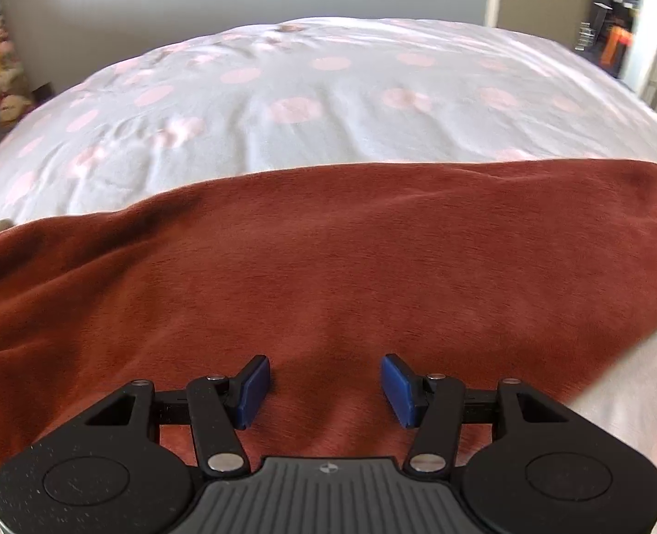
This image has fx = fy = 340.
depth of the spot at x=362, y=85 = 44.8 centimetres
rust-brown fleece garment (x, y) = x=326, y=259
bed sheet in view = Yes
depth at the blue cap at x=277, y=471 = Not in the image
